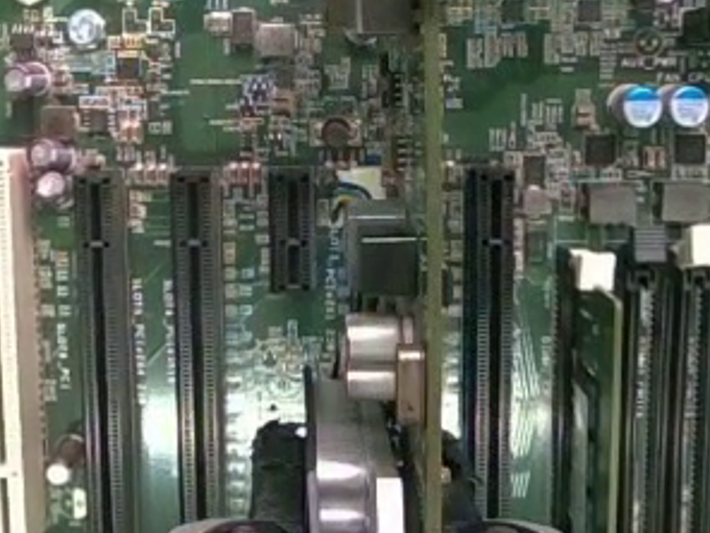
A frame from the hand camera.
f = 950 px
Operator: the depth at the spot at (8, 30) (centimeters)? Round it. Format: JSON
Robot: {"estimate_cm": 19}
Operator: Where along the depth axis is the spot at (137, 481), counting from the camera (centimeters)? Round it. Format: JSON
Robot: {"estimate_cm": 21}
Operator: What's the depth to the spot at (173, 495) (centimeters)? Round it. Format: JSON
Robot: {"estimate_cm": 21}
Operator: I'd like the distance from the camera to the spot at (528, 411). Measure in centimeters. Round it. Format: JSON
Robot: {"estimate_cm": 21}
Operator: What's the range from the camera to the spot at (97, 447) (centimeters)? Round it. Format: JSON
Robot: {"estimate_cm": 21}
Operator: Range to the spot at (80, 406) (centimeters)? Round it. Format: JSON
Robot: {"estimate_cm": 21}
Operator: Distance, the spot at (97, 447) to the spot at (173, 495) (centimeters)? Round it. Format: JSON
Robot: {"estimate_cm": 2}
